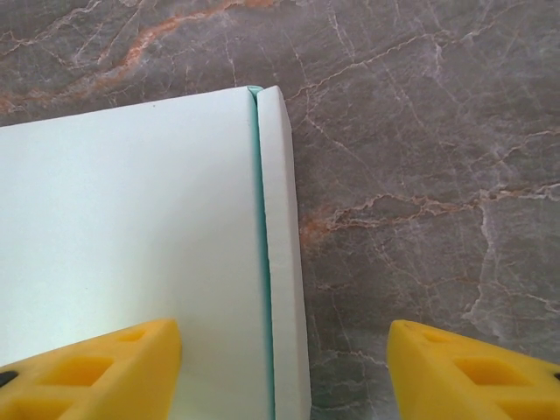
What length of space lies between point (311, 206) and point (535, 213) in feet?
0.255

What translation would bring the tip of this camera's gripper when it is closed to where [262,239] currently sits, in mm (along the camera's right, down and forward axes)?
(-6, -26, 1)

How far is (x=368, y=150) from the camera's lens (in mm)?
129

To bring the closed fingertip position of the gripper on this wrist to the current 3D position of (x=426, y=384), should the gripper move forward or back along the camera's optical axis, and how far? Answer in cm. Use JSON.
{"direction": "back", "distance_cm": 2.3}

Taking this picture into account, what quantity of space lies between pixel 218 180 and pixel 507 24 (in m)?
0.119

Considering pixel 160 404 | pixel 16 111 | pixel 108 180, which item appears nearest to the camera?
pixel 160 404

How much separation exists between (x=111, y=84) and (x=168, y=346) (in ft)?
0.410

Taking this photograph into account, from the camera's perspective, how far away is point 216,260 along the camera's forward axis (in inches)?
3.76

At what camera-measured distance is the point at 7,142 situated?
0.117m

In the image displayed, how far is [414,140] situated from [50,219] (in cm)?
12.8

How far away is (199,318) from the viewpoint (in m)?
0.094

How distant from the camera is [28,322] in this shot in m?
0.106

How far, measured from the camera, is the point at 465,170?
0.122 m

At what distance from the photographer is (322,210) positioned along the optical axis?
0.429 ft

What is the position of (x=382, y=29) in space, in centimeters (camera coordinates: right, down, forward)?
(3.9, -6.9, 13.2)

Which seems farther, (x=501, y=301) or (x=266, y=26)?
(x=266, y=26)

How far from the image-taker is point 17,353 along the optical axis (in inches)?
4.17

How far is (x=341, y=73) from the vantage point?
134mm

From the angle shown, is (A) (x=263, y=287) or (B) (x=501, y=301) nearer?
(A) (x=263, y=287)

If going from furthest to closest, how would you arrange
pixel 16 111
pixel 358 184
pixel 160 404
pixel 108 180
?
pixel 16 111
pixel 358 184
pixel 108 180
pixel 160 404

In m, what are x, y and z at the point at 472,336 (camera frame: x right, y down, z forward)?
(0.065, 0.044, 0.117)

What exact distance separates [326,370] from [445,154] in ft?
0.296

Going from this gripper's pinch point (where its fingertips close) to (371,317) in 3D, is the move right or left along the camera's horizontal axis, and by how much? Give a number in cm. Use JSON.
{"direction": "right", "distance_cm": 3.1}

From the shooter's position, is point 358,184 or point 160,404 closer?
point 160,404

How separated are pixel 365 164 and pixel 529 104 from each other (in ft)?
0.198

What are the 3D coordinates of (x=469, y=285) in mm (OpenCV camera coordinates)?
(65, 27, 118)

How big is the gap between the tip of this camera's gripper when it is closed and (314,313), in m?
0.036
